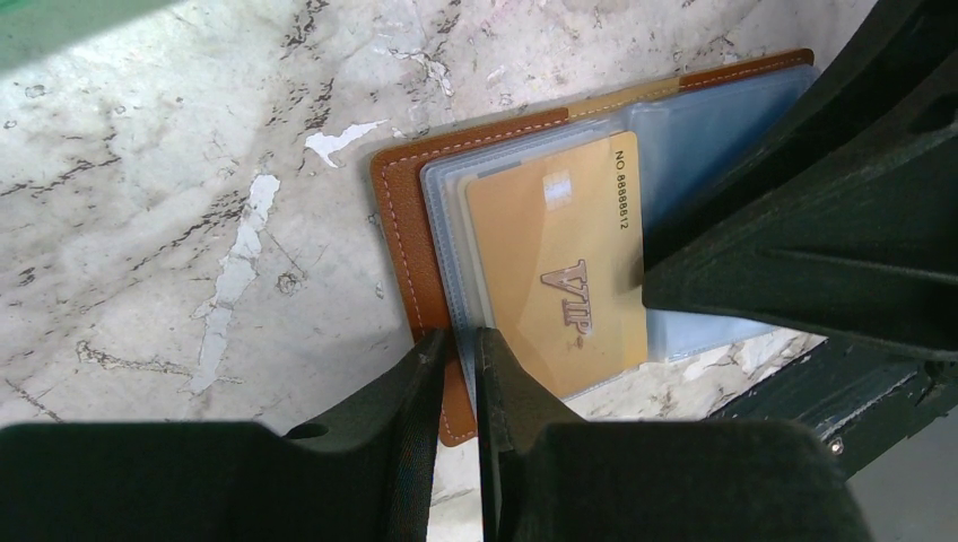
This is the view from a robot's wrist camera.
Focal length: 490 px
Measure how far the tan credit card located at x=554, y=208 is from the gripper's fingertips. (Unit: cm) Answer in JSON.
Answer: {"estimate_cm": 5}
